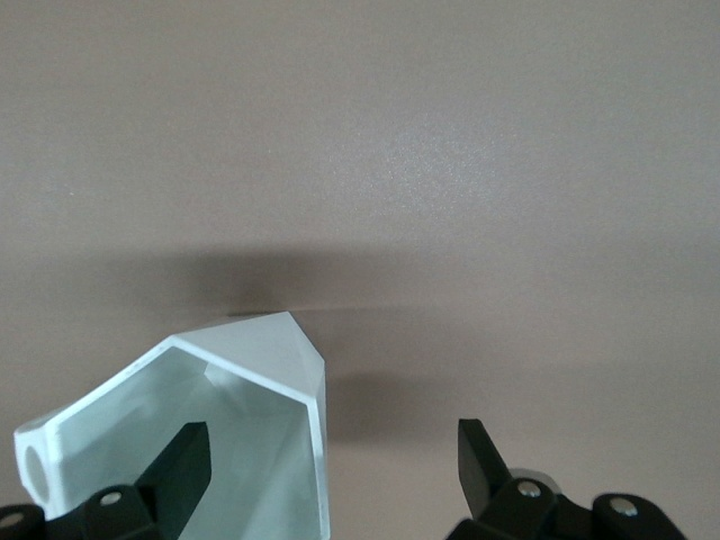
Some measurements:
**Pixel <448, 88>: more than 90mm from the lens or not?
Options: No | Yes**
Yes

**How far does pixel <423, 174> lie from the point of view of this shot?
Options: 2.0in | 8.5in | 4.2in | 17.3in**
8.5in

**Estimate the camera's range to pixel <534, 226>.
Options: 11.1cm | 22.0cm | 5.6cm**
22.0cm

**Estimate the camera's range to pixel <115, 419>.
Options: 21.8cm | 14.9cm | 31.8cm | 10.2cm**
14.9cm

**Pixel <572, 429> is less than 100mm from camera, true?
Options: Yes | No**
No

